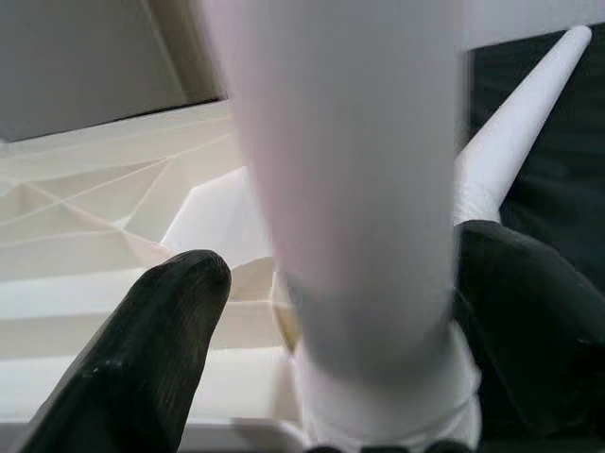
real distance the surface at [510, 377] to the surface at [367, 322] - 2.8 cm
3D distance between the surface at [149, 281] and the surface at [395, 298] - 4.6 cm
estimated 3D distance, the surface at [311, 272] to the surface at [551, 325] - 3.9 cm
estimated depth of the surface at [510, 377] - 6.8 cm
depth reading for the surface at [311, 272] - 6.3 cm
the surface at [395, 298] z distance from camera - 6.4 cm
